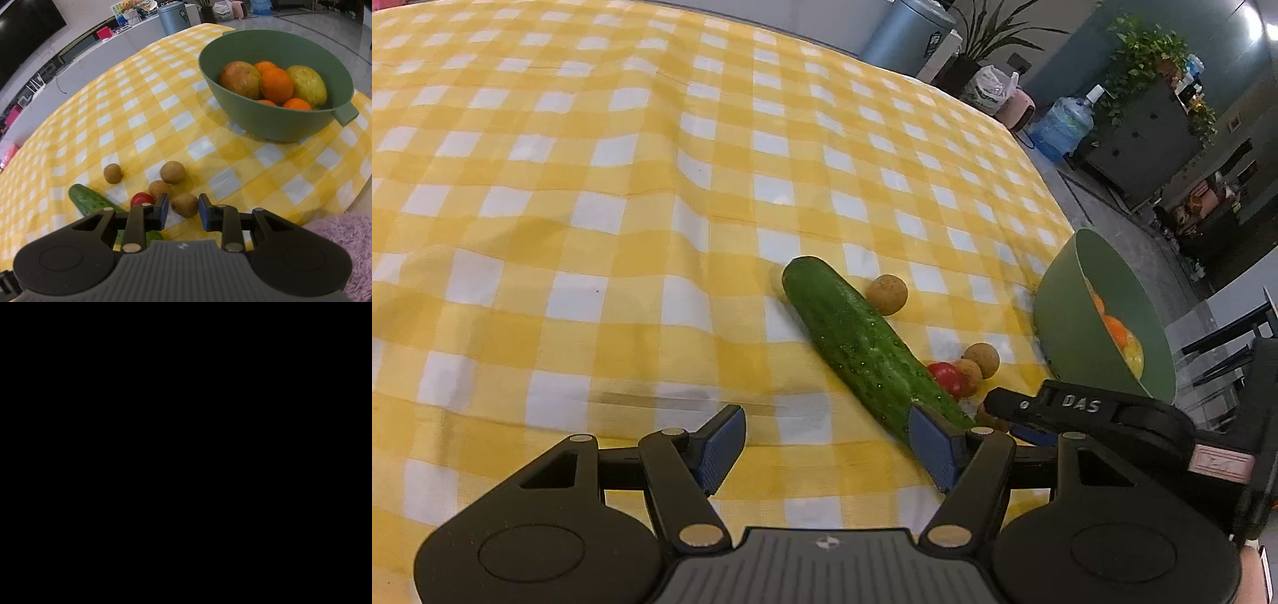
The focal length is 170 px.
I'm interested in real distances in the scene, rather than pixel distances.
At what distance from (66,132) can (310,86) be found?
465mm

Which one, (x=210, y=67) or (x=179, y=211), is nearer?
(x=179, y=211)

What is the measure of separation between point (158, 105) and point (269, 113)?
196 mm

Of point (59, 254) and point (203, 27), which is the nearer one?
point (59, 254)

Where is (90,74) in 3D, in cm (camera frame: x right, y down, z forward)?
(-83.8, -74.6, 128.7)

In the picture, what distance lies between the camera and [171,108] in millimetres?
267

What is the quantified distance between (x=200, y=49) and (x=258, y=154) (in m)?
0.303

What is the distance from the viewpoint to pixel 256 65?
0.211 m

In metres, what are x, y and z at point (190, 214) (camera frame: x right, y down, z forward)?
(0.007, 0.056, 0.163)

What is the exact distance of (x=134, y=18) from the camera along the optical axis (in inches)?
47.53

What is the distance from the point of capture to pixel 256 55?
0.226 metres

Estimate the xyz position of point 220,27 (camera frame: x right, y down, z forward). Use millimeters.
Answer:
(112, -390, 415)

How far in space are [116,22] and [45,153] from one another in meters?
1.660

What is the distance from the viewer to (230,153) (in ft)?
0.649

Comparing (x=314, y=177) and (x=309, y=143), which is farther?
(x=309, y=143)

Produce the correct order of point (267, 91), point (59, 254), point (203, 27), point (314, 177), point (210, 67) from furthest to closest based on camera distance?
point (203, 27)
point (210, 67)
point (267, 91)
point (314, 177)
point (59, 254)

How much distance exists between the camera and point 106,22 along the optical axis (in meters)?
1.200

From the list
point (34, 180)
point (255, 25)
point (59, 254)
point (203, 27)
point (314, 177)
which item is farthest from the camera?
point (255, 25)

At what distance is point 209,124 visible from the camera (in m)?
0.227

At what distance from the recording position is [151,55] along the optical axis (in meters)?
0.411

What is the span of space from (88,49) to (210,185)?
1793 mm

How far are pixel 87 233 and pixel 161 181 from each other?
126mm

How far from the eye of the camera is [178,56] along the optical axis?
362 mm
